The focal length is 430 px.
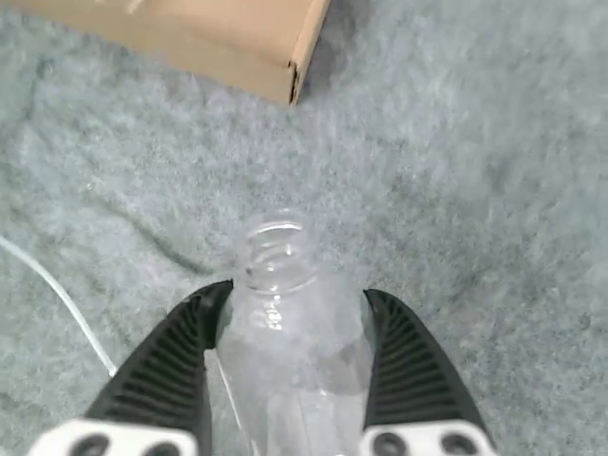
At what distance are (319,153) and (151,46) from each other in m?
0.092

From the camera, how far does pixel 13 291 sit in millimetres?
207

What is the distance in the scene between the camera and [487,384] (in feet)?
0.738

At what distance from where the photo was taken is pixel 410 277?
22.2 centimetres

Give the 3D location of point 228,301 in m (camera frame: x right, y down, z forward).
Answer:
(-0.025, 0.022, 0.127)

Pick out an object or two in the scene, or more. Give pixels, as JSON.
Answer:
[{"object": "uncapped bottle", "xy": [279, 271]}]

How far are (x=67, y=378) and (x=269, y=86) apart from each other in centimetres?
17.0

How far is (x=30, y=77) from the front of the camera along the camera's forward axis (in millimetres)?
207

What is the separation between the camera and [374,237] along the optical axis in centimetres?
22.0

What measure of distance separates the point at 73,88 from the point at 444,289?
8.25 inches

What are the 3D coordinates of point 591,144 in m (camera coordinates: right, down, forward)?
(0.147, -0.044, 0.227)

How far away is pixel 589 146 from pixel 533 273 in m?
0.073

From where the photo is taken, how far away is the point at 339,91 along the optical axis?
0.712 feet

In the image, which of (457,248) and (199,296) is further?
(457,248)

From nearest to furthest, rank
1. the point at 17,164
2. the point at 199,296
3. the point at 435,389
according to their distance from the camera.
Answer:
1. the point at 435,389
2. the point at 199,296
3. the point at 17,164

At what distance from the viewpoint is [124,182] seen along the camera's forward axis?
211mm

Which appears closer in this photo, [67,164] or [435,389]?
[435,389]

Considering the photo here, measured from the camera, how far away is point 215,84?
0.213 metres
